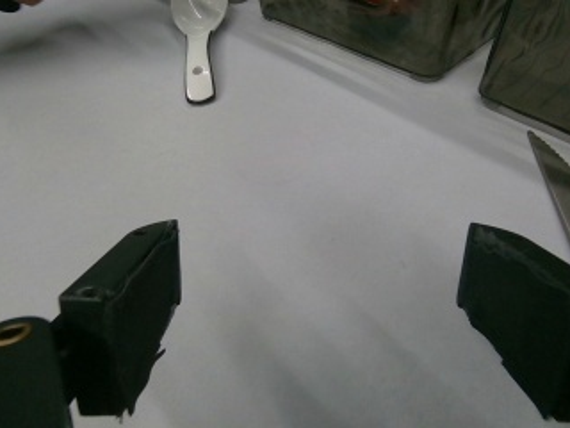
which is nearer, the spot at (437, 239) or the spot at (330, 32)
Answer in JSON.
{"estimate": "spot at (437, 239)"}
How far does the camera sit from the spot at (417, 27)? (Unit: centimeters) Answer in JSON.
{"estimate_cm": 19}
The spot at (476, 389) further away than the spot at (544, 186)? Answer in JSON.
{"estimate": false}
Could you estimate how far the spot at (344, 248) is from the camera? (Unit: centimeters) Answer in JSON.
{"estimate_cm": 15}
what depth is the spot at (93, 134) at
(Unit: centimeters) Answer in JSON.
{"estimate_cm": 22}
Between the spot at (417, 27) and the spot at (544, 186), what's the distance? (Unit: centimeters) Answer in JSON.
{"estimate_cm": 10}
